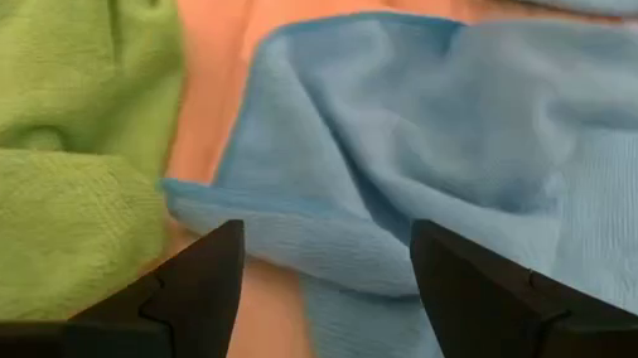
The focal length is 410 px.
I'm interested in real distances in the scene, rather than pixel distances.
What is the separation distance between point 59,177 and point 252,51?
114 millimetres

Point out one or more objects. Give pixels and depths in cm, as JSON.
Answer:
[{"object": "green towel", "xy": [23, 124], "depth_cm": 12.3}]

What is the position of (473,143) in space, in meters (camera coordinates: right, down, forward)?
(0.065, -0.015, 0.176)

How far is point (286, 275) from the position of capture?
15.1 cm

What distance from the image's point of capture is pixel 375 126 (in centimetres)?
17.3

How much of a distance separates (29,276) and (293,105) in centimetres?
10.5

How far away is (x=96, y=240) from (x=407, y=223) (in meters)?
0.11

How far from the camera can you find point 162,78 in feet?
0.55

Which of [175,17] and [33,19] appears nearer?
[33,19]

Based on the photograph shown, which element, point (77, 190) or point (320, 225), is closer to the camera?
point (77, 190)

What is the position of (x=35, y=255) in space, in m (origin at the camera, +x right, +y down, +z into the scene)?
(-0.074, 0.020, 0.103)

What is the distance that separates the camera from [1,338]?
0.03 meters

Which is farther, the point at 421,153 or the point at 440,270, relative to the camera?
the point at 421,153

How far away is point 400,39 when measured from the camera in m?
0.20

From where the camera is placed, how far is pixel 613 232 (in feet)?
0.62

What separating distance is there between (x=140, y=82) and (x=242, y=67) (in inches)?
2.03

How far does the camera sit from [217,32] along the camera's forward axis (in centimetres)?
20.2

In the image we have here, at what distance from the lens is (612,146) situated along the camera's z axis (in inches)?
8.44
